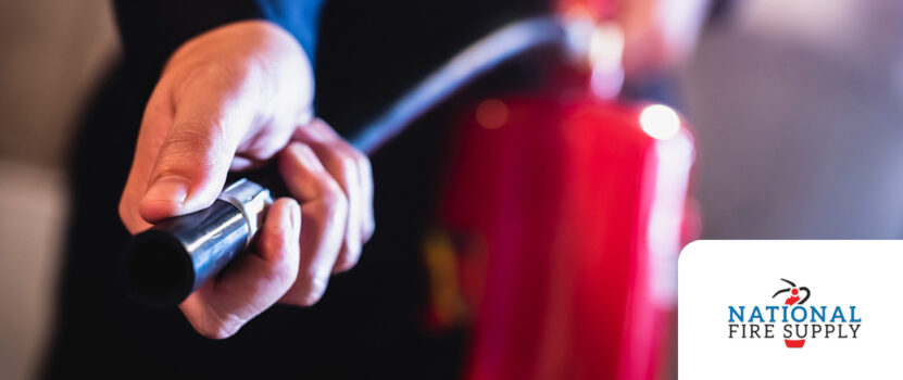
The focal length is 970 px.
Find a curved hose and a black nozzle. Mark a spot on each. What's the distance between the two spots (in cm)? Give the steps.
Curved hose: at (460, 75), depth ≈ 66.7 cm
Black nozzle: at (192, 247), depth ≈ 34.6 cm
Difference in the image plane ≈ 14.0 cm
Depth difference = 66.7 − 34.6 = 32.1 cm
Total distance = √(difference in the image plane² + depth difference²) = √(14.0² + 32.1²) = 35.0 cm
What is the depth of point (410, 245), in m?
0.775
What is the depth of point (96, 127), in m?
0.766
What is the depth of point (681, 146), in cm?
72.9
